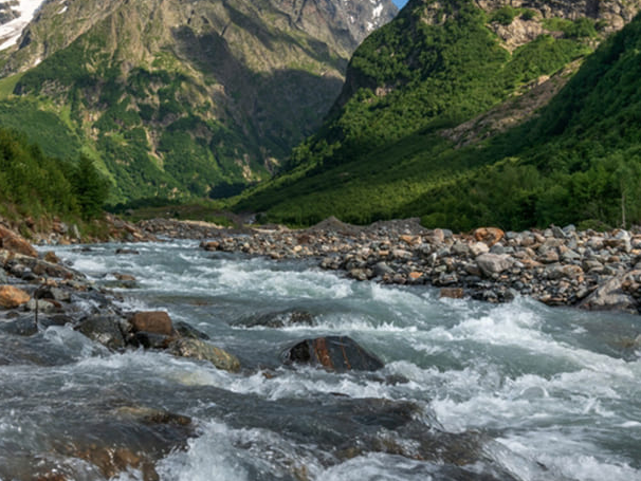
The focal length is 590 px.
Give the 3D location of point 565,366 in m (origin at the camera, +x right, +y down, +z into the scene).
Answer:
(5.80, 2.96, 15.04)

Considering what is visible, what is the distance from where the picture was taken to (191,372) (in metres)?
11.7

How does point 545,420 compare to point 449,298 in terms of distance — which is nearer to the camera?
point 545,420

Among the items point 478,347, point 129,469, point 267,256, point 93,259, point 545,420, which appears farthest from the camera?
point 267,256

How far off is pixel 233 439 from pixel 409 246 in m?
31.7

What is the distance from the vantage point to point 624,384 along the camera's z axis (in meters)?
13.7

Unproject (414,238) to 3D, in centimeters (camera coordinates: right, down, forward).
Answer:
(701, -26, 4616)

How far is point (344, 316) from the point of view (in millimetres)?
19874

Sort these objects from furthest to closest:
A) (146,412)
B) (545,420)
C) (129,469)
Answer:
(545,420) → (146,412) → (129,469)

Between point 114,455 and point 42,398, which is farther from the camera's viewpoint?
point 42,398

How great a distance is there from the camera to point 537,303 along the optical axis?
2374cm

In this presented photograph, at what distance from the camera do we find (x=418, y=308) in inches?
914

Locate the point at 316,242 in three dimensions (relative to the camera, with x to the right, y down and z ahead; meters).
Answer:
(-0.56, 0.12, 64.26)

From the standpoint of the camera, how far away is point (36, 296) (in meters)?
15.8

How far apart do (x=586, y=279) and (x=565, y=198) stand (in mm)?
43019

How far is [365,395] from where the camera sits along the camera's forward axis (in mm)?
11263

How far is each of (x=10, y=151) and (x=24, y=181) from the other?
5.03 metres

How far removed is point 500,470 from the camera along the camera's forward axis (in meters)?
8.27

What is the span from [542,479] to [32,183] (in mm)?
59481

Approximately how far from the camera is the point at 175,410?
919cm

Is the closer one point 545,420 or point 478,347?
point 545,420

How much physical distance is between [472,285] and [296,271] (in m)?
12.7

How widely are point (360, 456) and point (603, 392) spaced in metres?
7.09
